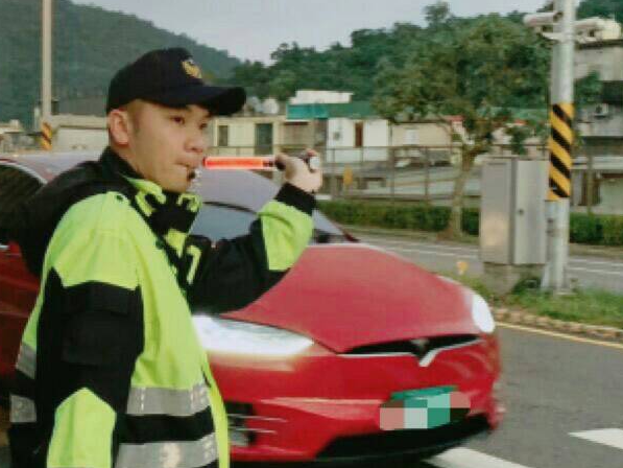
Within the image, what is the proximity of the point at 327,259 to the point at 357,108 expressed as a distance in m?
74.4

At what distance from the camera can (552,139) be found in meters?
12.9

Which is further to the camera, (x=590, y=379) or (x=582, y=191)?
(x=582, y=191)

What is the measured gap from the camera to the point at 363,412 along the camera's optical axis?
4860 mm

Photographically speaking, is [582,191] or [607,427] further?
[582,191]

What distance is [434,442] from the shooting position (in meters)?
5.12

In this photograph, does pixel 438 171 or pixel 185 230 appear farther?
pixel 438 171

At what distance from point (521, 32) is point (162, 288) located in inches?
1175

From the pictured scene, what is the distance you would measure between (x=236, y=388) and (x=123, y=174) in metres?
2.55

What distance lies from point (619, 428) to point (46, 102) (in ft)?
68.4

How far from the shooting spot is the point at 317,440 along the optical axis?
480cm

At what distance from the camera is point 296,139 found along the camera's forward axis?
244ft

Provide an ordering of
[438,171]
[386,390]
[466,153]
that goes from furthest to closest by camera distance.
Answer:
[438,171] → [466,153] → [386,390]

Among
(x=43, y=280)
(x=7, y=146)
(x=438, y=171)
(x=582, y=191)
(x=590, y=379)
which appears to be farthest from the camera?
(x=7, y=146)

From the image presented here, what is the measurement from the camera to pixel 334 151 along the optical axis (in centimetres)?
4115

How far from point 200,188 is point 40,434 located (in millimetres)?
4509

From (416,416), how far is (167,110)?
2964mm

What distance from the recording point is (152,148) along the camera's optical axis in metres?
2.34

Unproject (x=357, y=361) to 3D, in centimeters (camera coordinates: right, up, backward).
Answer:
(19, -55, -486)

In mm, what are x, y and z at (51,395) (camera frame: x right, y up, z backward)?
(-503, -313, -2107)

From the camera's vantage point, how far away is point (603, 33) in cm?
1276

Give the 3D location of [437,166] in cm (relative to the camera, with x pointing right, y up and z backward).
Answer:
(493, 268, -4492)

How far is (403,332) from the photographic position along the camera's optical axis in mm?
5005
